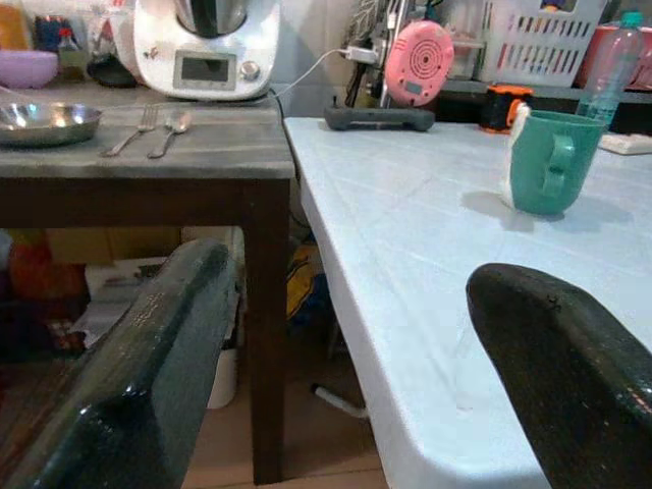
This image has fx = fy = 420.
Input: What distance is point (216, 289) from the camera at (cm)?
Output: about 8.7 cm
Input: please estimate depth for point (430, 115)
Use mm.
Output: about 763 mm
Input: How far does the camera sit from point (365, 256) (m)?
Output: about 0.326 m
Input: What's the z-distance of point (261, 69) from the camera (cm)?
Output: about 84.2 cm
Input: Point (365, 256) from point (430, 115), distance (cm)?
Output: about 52.5 cm
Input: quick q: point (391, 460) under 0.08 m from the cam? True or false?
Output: false
